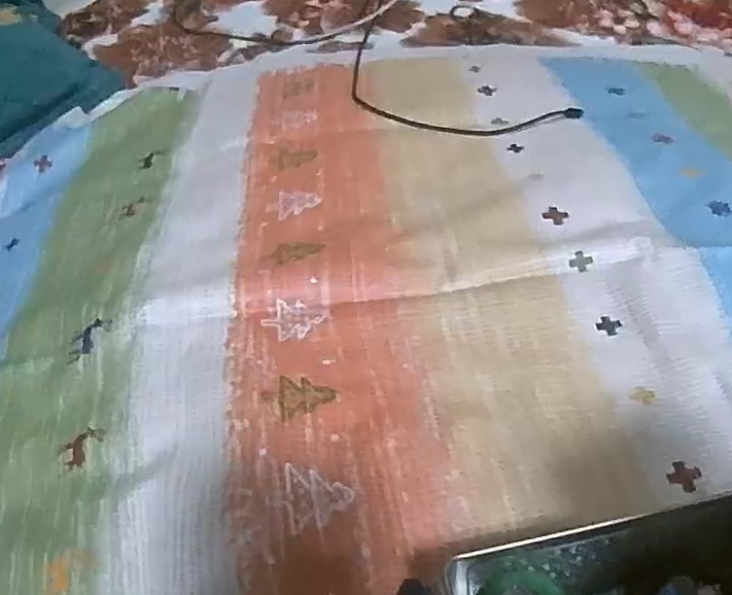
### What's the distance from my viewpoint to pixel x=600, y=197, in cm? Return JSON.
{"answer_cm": 46.7}

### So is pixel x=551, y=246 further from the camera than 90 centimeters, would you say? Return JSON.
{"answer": false}

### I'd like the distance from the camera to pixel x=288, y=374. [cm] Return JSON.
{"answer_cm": 35.5}

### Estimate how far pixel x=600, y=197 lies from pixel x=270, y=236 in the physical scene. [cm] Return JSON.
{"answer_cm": 25.0}

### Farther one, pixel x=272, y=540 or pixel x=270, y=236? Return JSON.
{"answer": "pixel x=270, y=236"}

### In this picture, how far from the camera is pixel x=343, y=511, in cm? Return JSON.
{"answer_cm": 28.4}

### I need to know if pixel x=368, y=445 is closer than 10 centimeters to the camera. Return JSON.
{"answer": false}

